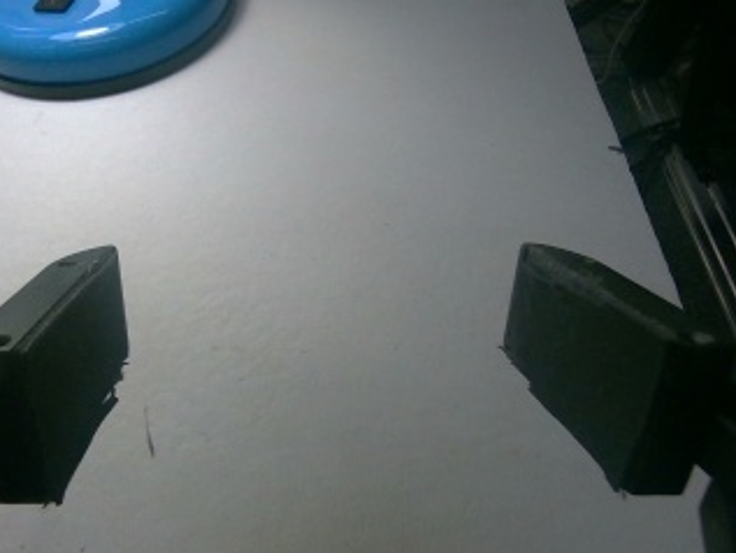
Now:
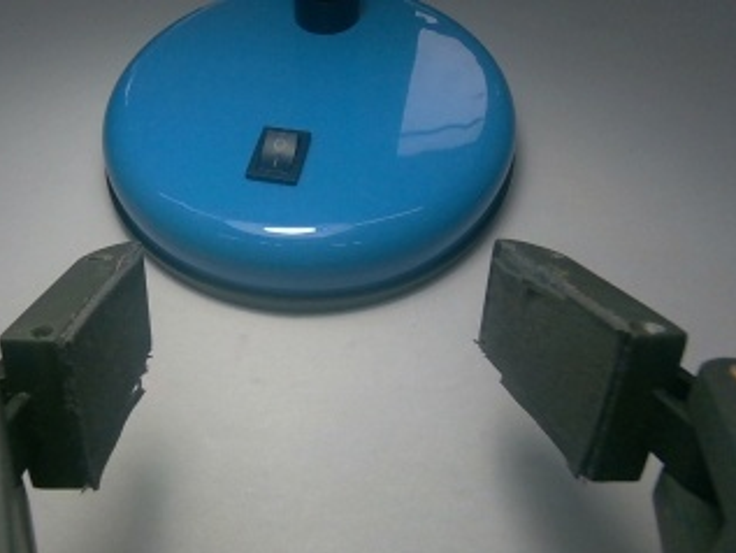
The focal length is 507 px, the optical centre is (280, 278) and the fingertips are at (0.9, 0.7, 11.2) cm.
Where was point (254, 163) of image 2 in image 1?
[41, 1]
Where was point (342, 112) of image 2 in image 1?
out of view
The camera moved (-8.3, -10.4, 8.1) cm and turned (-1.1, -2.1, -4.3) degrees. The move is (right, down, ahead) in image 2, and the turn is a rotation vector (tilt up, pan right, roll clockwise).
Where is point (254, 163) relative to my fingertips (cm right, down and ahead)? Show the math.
Same point in image 1: (41, 1)
Lens distortion: small
Corrected for the turn = (41, 1) rotated by (1.1, 2.1, 4.3) degrees = (82, -24)
Shift in y = -24 - 163 = -187 px
Pixels from centre = -24 - 278 = -302 px
Depth = (focal length * move down - pixels from centre * move ahead) / shift = (507 * (-10.4) - (-302) * 8.1) / (-187) = (-5272.8 - (-2446.2)) / (-187) = -2826.6 / (-187) = 15.1 cm
Right of the camera = (x - centre x) * depth / focal length = (254 - 280) * 15.1 / 507 = -0.8 cm
Down from the camera = (y - centre y) * depth / focal length = (163 - 278) * 15.1 / 507 = -3.4 cm
Offset = (right, down, depth) - fingertips = (-0.8, -3.4, 15.1) - (0.9, 0.7, 11.2) = (-1.7, -4.1, 3.9) cm
Is that point where the fingertips would close? no
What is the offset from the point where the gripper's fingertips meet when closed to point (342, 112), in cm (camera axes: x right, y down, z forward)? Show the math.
Same point in image 1: out of view, so can't triangulate
Depth ≈ 16.0 cm
Right of the camera = (x - centre x) * depth / focal length = (342 - 280) * 16.0 / 507 = 2.0 cm
Down from the camera = (y - centre y) * depth / focal length = (112 - 278) * 16.0 / 507 = -5.2 cm
Offset = (right, down, depth) - fingertips = (2.0, -5.2, 16.0) - (0.9, 0.7, 11.2) = (1.1, -5.9, 4.8) cm
Is that point where the fingertips would close? no
